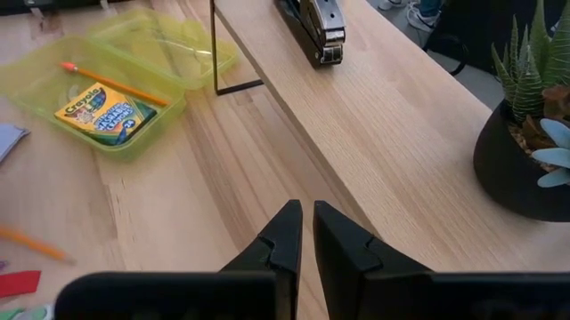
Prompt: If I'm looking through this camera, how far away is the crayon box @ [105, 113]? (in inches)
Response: 14.3in or so.

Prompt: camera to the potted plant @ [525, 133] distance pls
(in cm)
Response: Close to 20.2cm.

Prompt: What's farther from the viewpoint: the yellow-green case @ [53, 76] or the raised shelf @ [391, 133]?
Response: It's the yellow-green case.

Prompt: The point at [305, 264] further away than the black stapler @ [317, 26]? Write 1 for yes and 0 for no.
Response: 1

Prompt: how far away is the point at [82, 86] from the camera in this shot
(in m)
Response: The depth is 0.414m.

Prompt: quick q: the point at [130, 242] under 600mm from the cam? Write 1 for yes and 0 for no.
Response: 1

